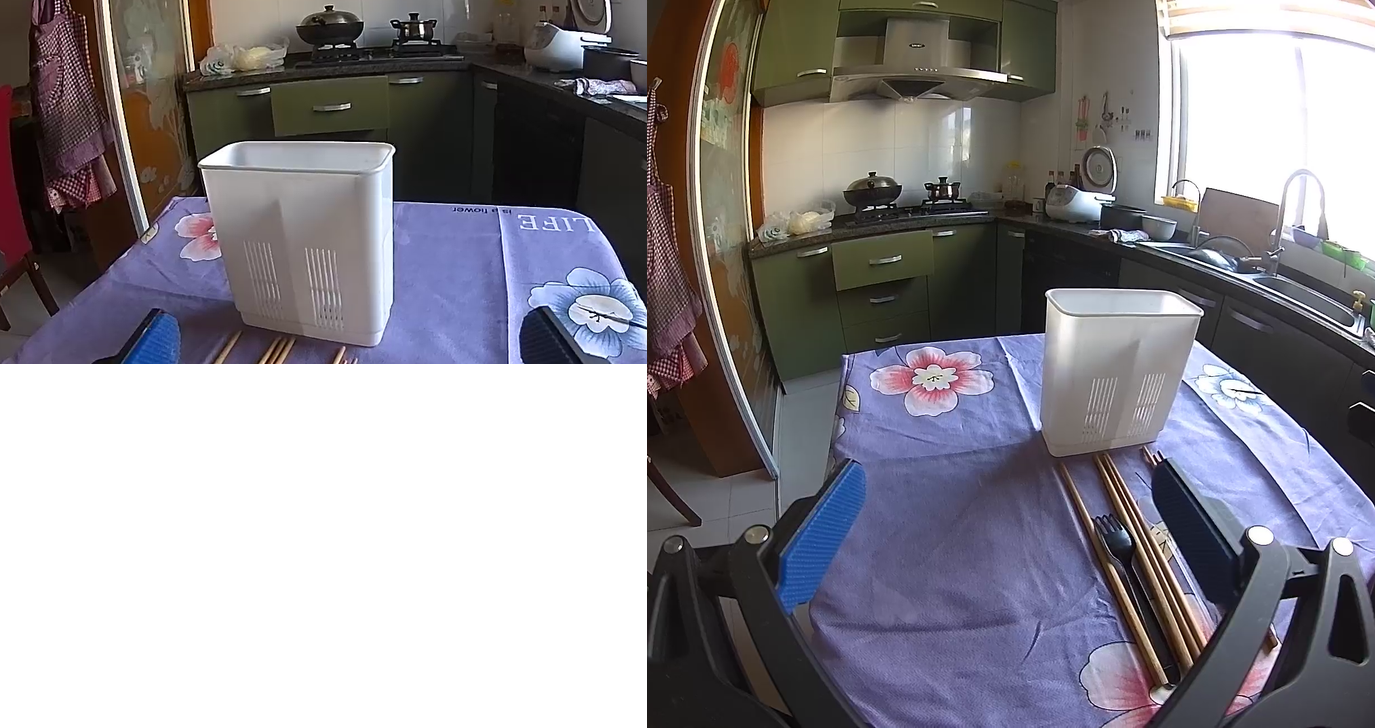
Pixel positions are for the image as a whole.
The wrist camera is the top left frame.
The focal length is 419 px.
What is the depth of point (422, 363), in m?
0.310
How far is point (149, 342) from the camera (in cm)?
9.6
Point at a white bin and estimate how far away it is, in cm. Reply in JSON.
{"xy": [304, 237], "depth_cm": 29.8}
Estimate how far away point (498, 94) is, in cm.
143.3
